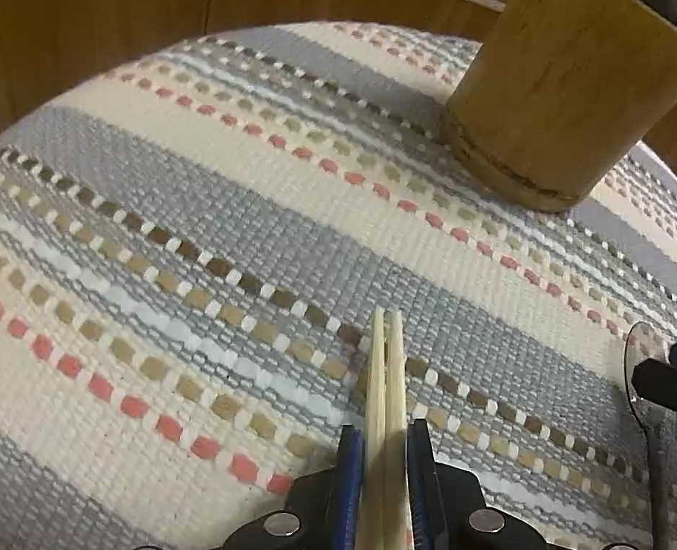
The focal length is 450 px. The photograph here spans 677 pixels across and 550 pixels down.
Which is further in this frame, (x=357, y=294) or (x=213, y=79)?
(x=213, y=79)

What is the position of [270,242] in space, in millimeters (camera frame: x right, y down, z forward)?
(-26, -12, 165)

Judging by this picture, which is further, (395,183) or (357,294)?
(395,183)

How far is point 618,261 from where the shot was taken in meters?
0.220

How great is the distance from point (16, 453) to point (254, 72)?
204mm

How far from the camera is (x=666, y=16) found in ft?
0.491

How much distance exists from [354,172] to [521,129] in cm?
8.0

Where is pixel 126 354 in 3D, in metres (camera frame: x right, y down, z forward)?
(-0.068, 0.023, 0.129)

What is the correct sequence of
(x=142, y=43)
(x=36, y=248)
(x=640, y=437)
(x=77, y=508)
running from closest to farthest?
(x=77, y=508), (x=36, y=248), (x=640, y=437), (x=142, y=43)

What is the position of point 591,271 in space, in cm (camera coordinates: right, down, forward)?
(13.2, -0.5, 20.7)

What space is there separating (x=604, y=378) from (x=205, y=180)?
194mm

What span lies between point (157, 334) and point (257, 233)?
0.054m

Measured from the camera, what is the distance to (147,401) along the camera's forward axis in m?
0.124

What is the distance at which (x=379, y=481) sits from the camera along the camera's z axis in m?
0.116

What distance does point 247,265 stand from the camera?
157mm

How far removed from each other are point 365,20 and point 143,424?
1.430 ft

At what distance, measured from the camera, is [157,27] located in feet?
1.246

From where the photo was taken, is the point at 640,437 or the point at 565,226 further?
the point at 565,226

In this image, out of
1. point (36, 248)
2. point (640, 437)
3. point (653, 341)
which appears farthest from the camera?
point (653, 341)

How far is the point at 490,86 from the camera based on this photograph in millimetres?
188

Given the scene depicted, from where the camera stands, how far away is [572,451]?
150mm

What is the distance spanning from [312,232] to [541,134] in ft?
0.369

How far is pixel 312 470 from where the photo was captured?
0.125 m
